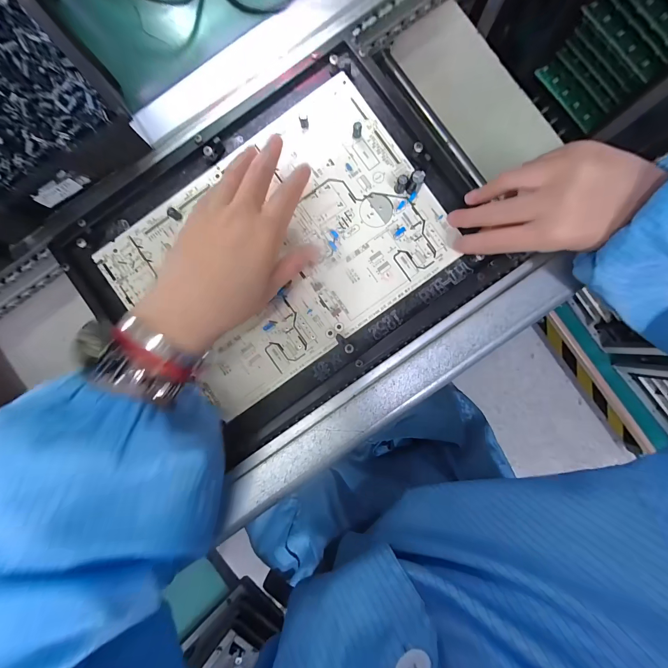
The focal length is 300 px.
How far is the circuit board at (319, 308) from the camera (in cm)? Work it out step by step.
Endpoints: (125, 307), (380, 122)
True span: about 28.8 cm
Span in pixels = sqrt((380 - 125)^2 + (307 - 122)^2) = 315 px
Depth = focal length * true span / span in pixels = 300 * 28.8 / 315 = 27.4 cm
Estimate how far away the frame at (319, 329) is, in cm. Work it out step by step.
Endpoints: (95, 317), (419, 92)
True span: about 35.8 cm
Span in pixels = sqrt((419 - 95)^2 + (317 - 92)^2) = 394 px
Depth = focal length * true span / span in pixels = 300 * 35.8 / 394 = 27.3 cm
